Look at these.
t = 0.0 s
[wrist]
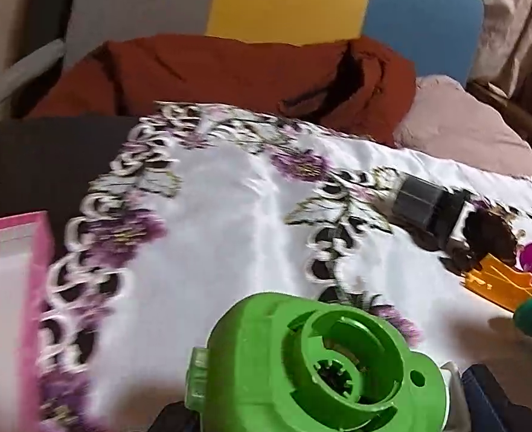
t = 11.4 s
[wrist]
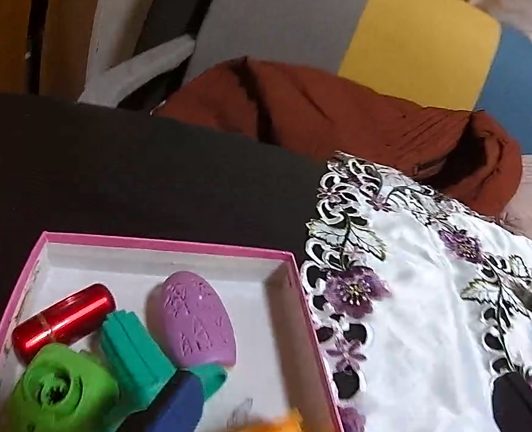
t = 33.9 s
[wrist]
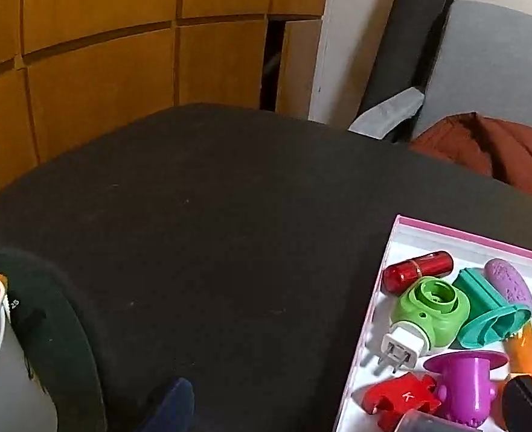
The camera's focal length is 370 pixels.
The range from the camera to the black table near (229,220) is 37.4 centimeters.
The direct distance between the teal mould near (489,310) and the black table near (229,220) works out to 25.4 centimeters.
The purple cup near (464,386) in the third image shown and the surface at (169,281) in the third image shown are 23.7 centimeters apart.
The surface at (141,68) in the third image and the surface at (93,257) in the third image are 53.9 centimeters apart.
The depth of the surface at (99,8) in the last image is 55.8 centimeters.
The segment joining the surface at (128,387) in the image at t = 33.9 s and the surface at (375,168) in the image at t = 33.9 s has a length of 40.1 centimeters.
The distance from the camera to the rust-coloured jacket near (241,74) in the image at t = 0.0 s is 67.0 centimeters.
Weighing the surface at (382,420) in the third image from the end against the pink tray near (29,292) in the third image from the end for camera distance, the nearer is the surface at (382,420) in the third image from the end.
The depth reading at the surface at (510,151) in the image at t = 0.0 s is 61.0 centimeters.
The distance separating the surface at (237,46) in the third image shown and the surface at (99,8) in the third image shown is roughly 47.8 centimeters.
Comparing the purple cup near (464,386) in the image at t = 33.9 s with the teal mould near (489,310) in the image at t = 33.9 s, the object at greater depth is the teal mould.
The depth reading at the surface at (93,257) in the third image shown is 32.7 centimeters.
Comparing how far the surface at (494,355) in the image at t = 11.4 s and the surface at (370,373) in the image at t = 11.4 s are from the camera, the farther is the surface at (494,355) in the image at t = 11.4 s.
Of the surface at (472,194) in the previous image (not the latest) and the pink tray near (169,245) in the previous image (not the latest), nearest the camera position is the pink tray near (169,245) in the previous image (not the latest).
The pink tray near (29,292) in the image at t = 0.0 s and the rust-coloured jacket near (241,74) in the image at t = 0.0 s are 58.4 centimeters apart.
